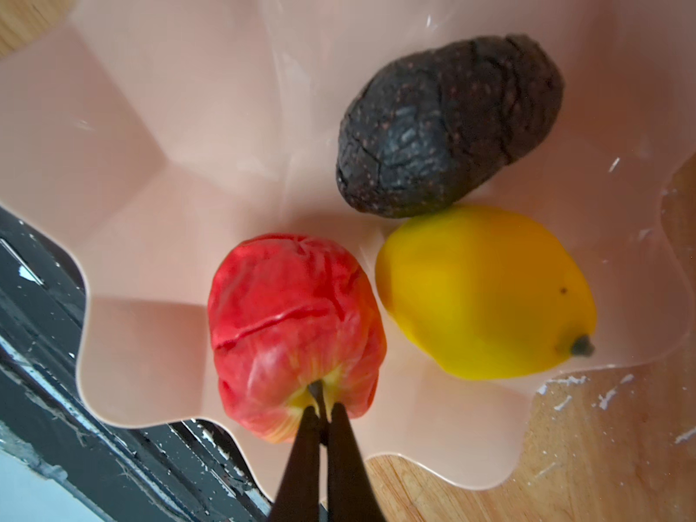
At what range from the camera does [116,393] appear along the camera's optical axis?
115mm

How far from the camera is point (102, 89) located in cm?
9.0

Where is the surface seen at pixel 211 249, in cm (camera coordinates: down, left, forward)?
(-0.6, 6.8, 14.0)

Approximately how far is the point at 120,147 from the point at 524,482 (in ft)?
1.183

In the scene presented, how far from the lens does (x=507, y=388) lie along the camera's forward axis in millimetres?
159

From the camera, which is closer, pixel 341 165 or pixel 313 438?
pixel 313 438

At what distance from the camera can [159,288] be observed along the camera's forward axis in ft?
0.421

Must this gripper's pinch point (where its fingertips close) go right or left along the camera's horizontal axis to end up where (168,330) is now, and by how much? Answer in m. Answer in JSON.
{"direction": "left", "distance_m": 0.076}

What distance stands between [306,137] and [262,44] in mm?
40

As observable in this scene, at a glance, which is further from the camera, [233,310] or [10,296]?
[10,296]

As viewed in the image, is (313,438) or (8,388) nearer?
(313,438)

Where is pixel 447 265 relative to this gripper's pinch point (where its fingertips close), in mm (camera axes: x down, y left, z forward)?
(-46, -42, 6)

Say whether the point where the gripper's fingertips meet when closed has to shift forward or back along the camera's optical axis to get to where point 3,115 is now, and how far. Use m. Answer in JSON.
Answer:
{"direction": "back", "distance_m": 0.021}

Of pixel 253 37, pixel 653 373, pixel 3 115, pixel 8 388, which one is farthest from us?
pixel 653 373

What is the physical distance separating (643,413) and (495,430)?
186mm

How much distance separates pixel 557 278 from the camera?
0.092 metres

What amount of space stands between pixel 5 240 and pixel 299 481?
212 millimetres

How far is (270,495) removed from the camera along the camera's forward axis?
0.143 metres

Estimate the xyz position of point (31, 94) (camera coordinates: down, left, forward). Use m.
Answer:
(-0.046, 0.093, 0.077)

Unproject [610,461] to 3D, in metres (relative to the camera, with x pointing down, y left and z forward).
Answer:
(0.156, -0.218, 0.269)

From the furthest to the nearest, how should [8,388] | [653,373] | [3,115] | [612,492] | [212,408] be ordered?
[612,492]
[653,373]
[8,388]
[212,408]
[3,115]

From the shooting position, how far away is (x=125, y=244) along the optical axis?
115mm

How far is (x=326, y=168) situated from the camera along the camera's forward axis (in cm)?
14.9

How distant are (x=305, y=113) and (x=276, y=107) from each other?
1.4 centimetres

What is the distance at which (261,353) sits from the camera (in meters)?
0.088

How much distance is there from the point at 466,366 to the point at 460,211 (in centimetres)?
5.3

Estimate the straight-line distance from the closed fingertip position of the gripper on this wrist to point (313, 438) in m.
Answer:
0.018
